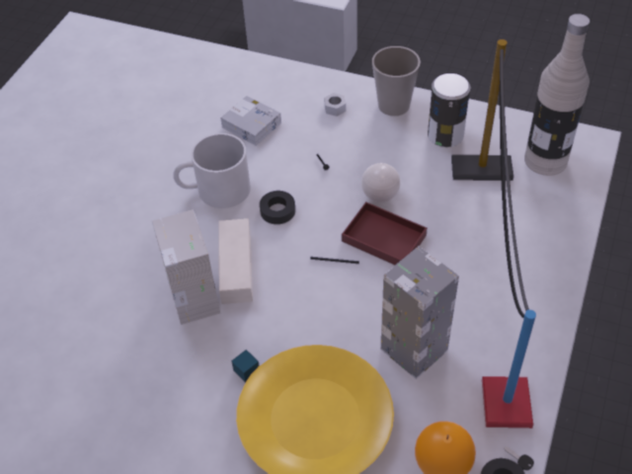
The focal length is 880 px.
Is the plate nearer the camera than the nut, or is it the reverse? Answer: the plate
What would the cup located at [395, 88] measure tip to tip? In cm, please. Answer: 13 centimetres
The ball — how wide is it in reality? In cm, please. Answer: 6 centimetres
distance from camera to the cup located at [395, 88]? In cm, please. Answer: 159 centimetres
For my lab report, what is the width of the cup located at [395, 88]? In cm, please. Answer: 7 centimetres
